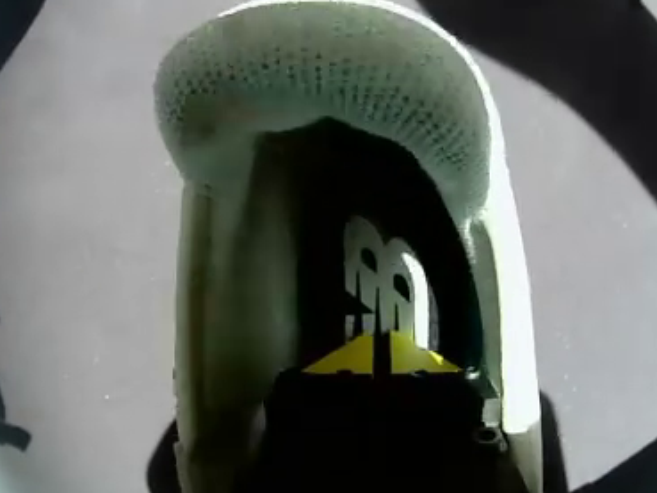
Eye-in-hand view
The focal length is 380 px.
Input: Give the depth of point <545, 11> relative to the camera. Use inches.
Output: 5.4 in
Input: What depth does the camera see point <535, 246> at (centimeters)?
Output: 14.5 cm
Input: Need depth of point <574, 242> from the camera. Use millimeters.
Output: 142 mm
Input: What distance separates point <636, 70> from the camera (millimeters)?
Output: 132 mm
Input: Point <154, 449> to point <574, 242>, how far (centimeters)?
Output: 23.8 cm
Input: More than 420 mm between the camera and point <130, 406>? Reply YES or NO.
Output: NO
